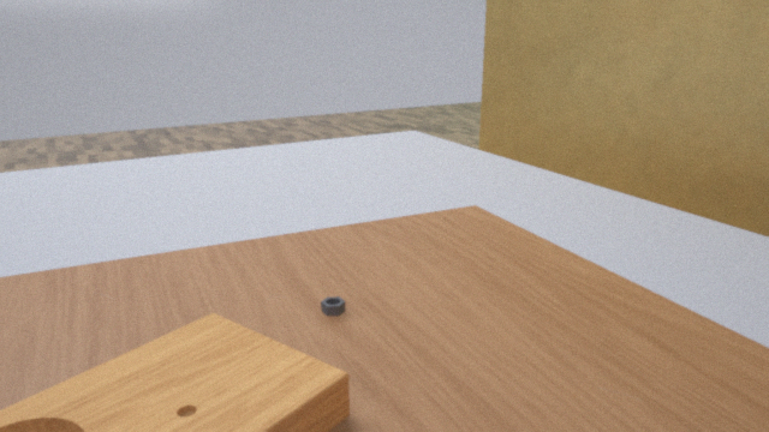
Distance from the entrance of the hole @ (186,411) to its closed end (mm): 3 mm
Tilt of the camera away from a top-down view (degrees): 72°
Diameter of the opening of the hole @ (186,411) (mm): 8 mm
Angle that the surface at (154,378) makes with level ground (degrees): 0°
